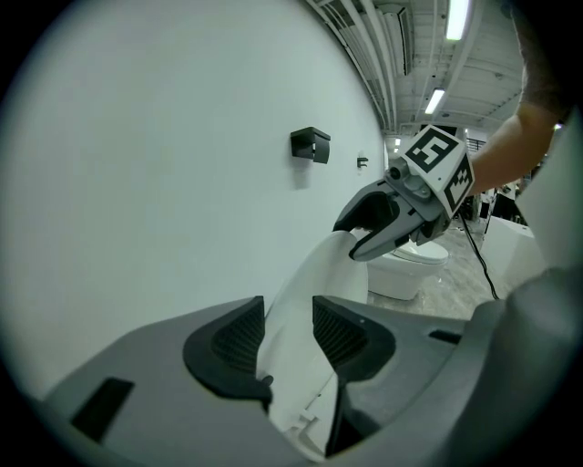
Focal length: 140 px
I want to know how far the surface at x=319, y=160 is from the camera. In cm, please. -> That's 52.3 centimetres.
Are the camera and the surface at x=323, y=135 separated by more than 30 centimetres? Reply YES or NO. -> YES.
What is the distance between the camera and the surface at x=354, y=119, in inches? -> 43.4 inches or so.
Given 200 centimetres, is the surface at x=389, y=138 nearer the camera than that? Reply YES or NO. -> NO.
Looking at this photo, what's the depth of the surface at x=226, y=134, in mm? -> About 309 millimetres.
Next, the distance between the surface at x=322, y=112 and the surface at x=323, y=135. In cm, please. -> It comes to 32.4 centimetres.
